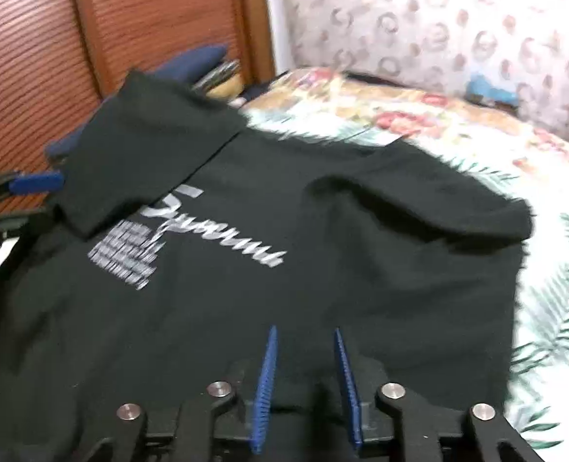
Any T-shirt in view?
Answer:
yes
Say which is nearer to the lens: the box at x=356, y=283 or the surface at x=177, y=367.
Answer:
no box in view
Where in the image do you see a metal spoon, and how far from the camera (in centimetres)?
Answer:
no metal spoon visible
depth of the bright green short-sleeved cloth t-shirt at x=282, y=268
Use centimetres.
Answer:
bright green short-sleeved cloth t-shirt not found
